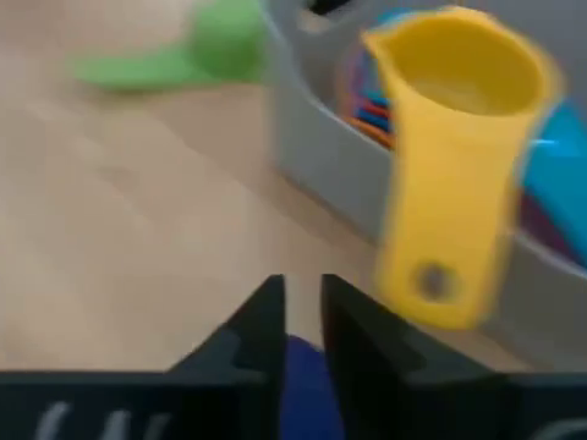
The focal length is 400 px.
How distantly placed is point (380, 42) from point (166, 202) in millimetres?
113

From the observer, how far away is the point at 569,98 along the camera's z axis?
0.22 meters

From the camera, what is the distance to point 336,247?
174mm

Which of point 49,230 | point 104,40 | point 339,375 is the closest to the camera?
point 339,375

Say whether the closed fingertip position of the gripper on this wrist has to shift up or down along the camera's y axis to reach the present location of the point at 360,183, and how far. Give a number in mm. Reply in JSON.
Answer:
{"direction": "up", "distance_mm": 33}

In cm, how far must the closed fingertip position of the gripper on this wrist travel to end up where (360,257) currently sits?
6.8

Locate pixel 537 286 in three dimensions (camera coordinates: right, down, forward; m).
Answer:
(0.084, 0.023, 0.143)

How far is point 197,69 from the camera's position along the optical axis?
0.783 ft

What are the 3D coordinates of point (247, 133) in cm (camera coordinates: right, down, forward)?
(-2.5, -4.6, 21.1)

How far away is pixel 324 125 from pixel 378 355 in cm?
10.2

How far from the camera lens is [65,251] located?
0.540ft

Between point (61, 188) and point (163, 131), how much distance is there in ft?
0.20

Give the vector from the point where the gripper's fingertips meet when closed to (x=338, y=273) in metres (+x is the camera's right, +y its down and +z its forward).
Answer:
(0.017, 0.003, 0.058)

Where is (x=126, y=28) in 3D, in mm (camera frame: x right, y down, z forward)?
(-115, -131, 262)

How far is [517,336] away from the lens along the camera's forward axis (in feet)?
0.51

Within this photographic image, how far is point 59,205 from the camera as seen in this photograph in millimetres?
178

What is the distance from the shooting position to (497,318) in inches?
6.18

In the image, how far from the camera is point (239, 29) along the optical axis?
0.23 meters

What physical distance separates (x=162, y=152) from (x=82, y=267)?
7.1 cm

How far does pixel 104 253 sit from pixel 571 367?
0.617 ft

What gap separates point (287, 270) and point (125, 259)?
0.229 feet

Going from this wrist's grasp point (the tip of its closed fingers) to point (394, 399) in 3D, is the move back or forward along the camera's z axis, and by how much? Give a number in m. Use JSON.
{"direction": "back", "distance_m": 0.049}

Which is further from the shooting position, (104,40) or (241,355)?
(104,40)

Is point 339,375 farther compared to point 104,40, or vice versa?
point 104,40

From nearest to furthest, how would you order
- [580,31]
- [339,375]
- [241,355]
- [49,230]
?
[241,355], [339,375], [49,230], [580,31]

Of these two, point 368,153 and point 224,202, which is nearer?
point 368,153

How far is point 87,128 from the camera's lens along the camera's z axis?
20.7cm
